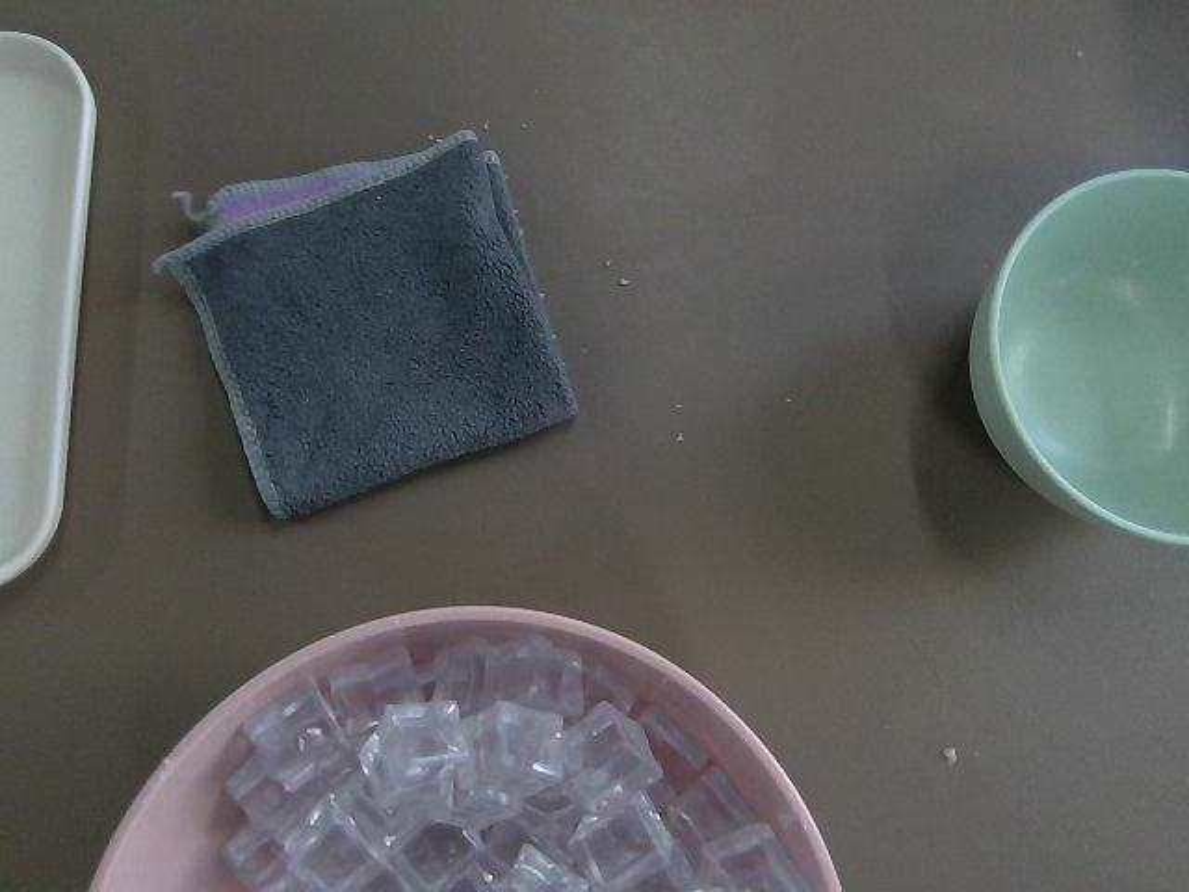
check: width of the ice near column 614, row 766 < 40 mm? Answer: yes
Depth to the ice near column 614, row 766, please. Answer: 255 mm
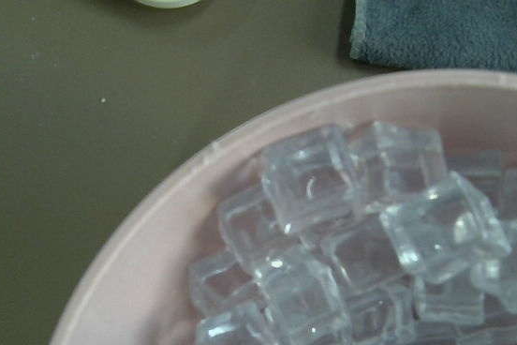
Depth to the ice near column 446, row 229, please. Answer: 146 mm
